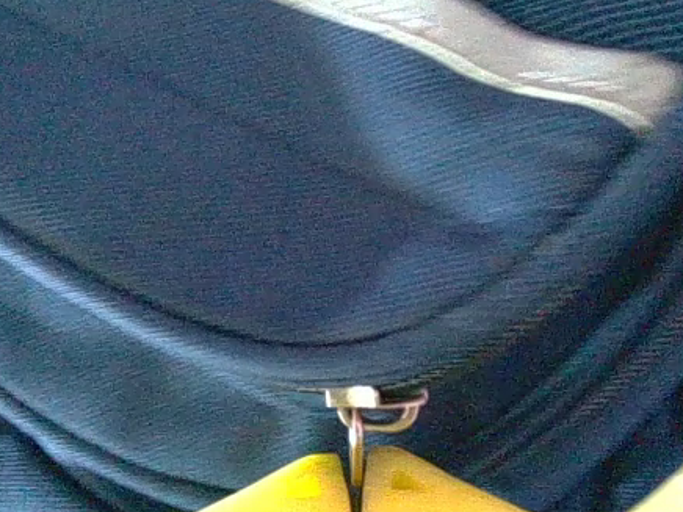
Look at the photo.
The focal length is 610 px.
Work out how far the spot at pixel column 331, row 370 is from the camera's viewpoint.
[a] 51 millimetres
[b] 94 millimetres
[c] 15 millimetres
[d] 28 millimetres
b
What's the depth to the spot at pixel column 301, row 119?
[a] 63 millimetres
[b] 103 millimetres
b
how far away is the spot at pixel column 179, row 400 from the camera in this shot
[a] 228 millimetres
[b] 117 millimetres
b
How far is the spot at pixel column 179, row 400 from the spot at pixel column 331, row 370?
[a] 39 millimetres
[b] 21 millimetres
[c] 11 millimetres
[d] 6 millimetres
a
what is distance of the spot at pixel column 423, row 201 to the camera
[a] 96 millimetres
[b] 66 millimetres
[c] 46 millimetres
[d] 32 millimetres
a
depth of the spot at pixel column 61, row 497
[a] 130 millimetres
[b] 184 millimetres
a
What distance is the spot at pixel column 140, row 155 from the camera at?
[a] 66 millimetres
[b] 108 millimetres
b
